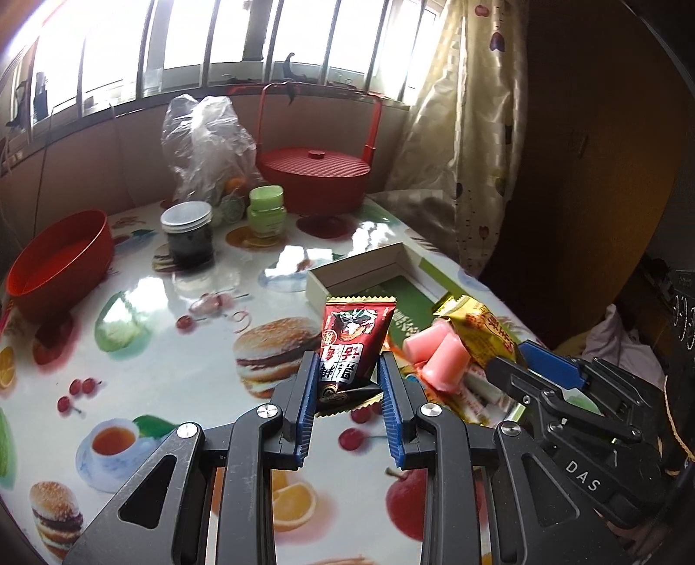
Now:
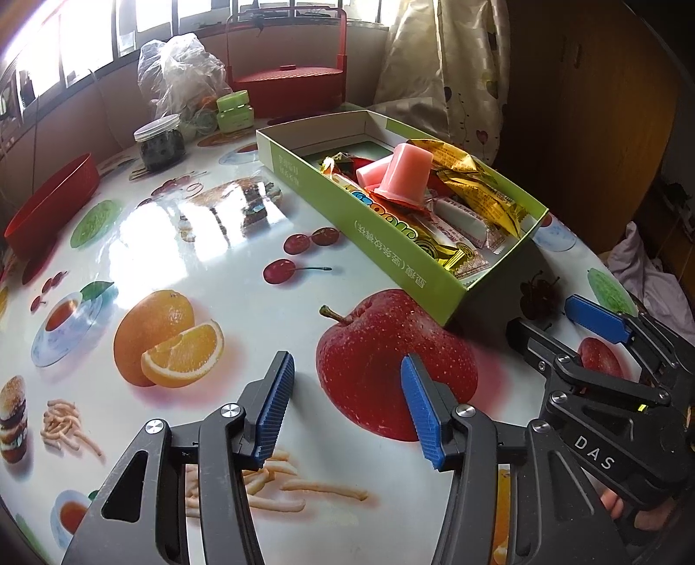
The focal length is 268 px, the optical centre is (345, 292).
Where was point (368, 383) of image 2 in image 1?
[418, 516]
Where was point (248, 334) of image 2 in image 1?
[336, 491]
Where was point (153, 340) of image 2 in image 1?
hidden
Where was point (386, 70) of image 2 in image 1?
[402, 155]
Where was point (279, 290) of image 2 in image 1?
[352, 456]
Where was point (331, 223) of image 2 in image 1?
hidden
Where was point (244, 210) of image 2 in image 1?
hidden
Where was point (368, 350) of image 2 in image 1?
[417, 496]
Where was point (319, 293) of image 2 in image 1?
[383, 457]
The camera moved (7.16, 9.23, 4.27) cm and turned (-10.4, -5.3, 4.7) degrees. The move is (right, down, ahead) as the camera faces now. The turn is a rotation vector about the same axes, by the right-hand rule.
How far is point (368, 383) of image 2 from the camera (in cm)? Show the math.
Same point in image 1: (418, 516)
Lens distortion: too large to triangulate
Depth by eye ≈ 12.3 cm
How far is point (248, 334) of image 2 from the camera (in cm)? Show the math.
Same point in image 1: (336, 491)
Lens distortion: too large to triangulate
Depth by eye ≈ 13.6 cm
